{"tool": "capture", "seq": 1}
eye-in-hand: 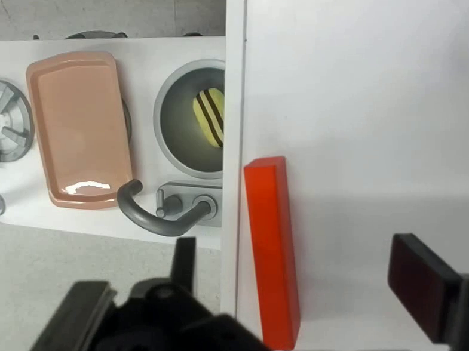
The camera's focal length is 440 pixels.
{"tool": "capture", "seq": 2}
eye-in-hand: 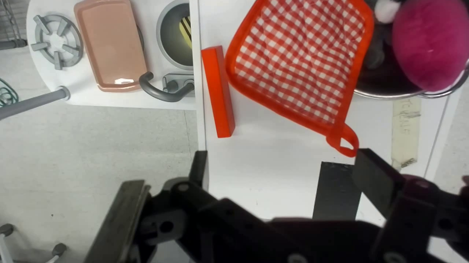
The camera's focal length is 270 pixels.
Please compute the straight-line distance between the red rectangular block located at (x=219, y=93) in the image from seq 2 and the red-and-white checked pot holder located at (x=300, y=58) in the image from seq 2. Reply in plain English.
Straight-line distance, the red rectangular block located at (x=219, y=93) in the image from seq 2 to the red-and-white checked pot holder located at (x=300, y=58) in the image from seq 2: 8.8 cm.
